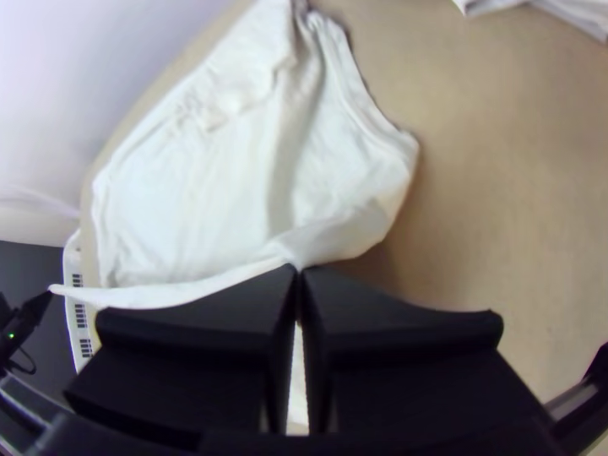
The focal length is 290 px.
**Question:** Out of pixel (291, 165) and pixel (137, 19), which is closer in?
**Answer:** pixel (291, 165)

**Question:** Out of pixel (377, 179) and pixel (71, 56), which is closer in?
**Answer:** pixel (377, 179)

**Question:** Out of pixel (201, 271) and pixel (523, 37), which is closer in?
**Answer:** pixel (523, 37)

